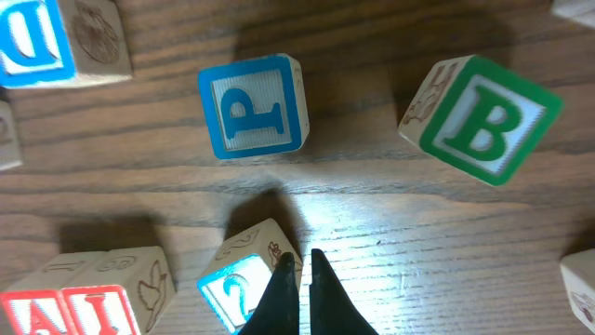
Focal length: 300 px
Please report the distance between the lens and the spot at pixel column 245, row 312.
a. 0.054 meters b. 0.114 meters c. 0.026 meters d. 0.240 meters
b
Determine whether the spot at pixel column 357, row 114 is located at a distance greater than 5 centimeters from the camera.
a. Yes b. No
a
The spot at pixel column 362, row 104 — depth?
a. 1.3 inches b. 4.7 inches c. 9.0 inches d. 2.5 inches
b
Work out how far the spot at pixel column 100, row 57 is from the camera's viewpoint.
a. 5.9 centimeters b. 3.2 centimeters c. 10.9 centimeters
c
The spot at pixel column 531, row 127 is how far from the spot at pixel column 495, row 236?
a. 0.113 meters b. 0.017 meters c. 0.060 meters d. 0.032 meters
c
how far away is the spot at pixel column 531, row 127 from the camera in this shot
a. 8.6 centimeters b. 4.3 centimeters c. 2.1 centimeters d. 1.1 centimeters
a
